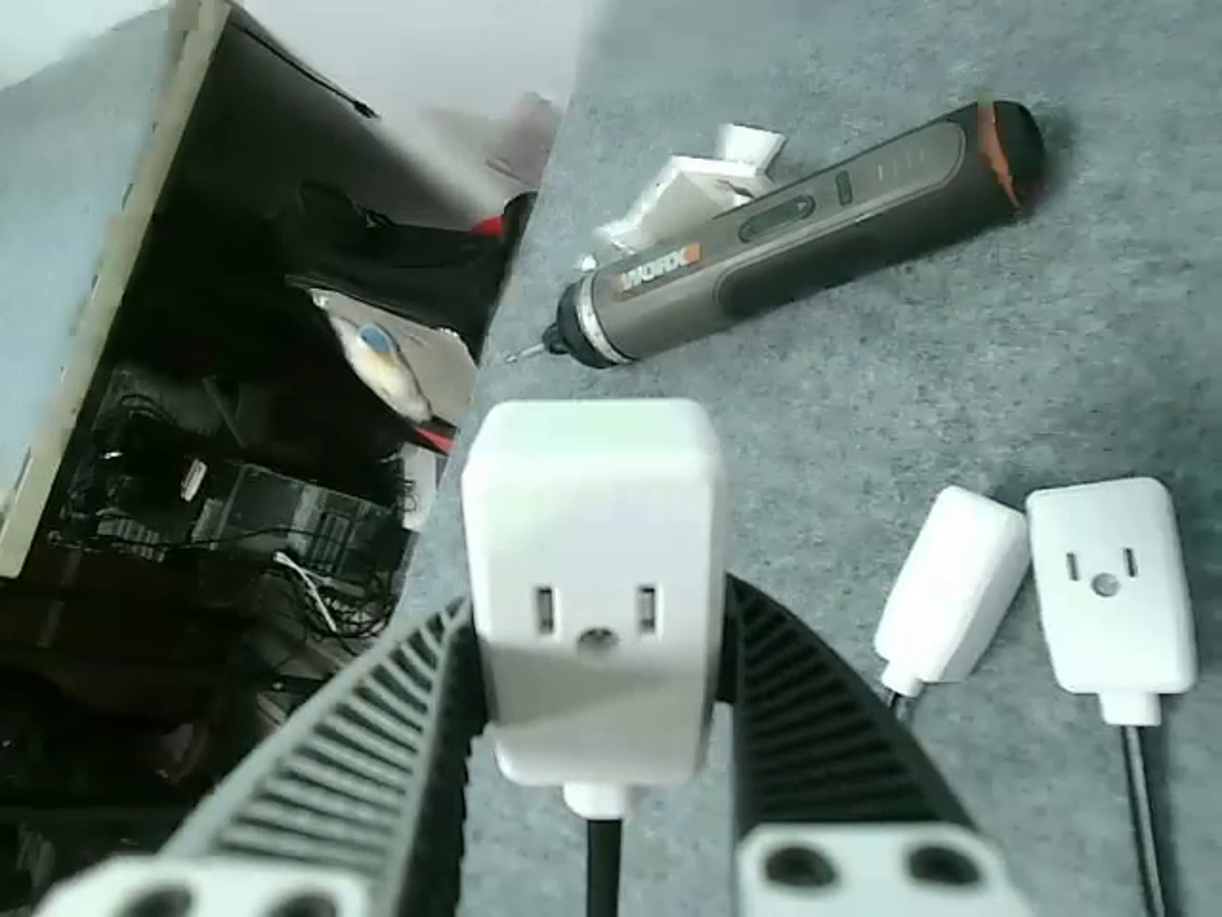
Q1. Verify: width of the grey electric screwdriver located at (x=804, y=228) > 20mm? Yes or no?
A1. yes

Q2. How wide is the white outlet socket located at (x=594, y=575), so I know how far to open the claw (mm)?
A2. 31mm

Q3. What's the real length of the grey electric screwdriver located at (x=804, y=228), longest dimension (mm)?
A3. 181mm

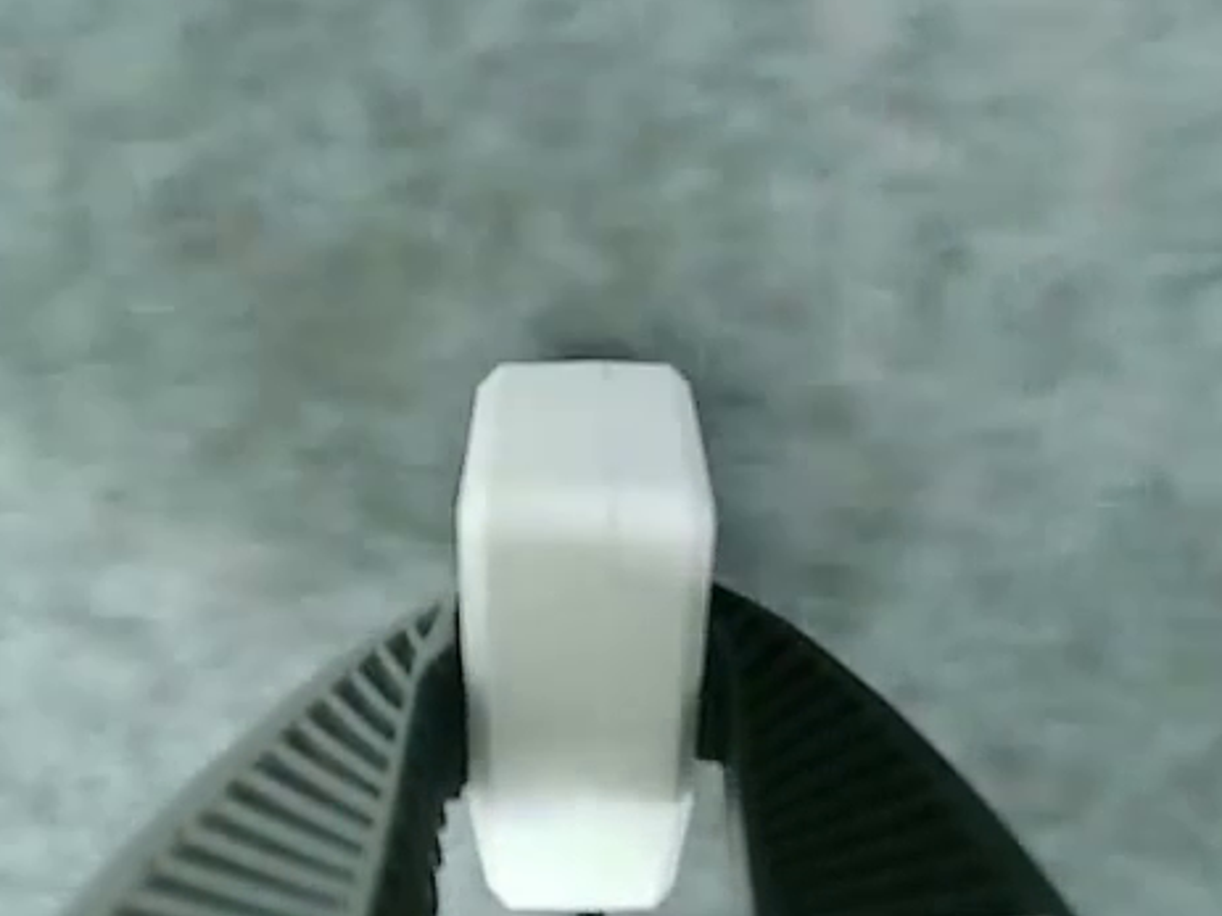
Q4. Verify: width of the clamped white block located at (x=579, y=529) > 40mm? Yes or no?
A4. no

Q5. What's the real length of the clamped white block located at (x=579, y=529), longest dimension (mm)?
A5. 57mm

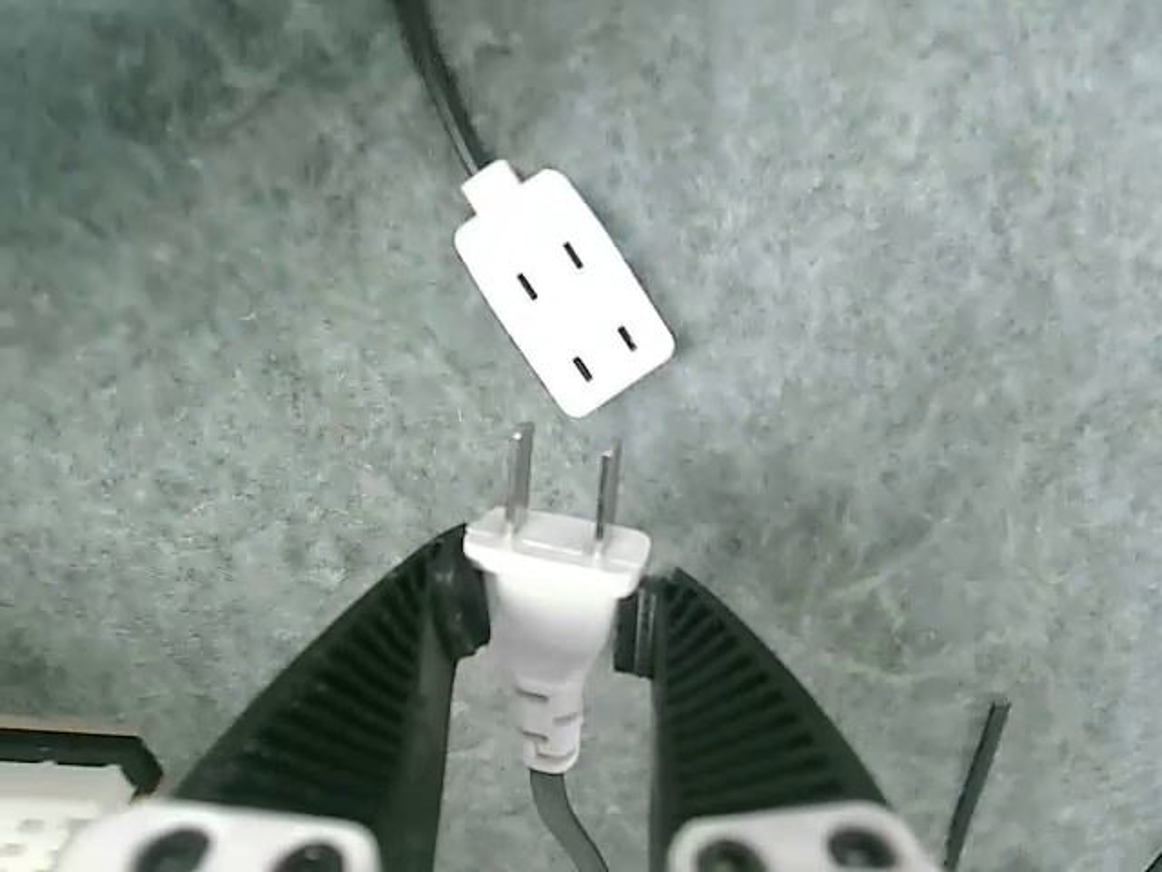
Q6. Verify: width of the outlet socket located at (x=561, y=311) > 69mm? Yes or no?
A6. no

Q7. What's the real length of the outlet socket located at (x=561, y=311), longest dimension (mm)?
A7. 55mm

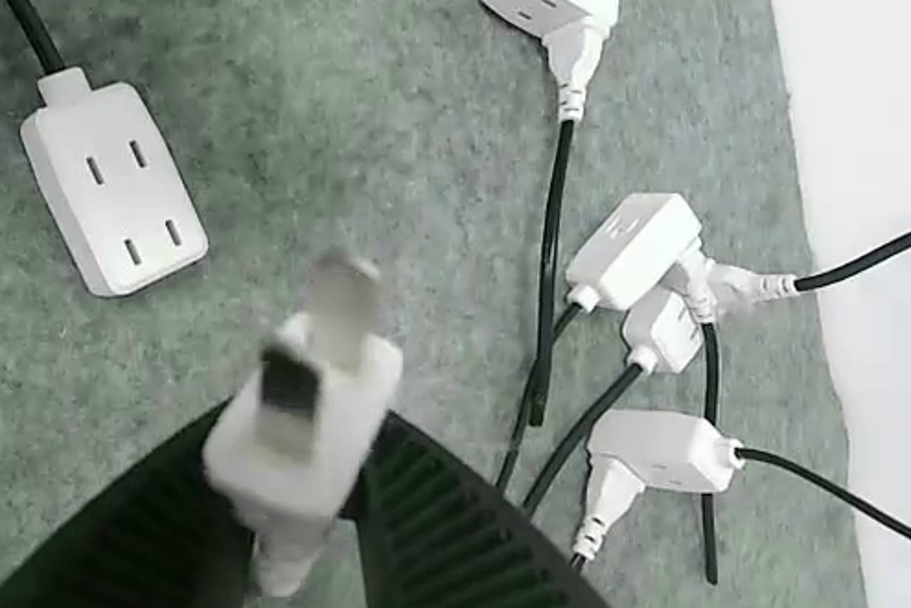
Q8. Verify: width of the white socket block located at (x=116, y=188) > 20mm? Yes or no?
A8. yes

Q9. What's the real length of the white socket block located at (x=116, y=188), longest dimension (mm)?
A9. 58mm

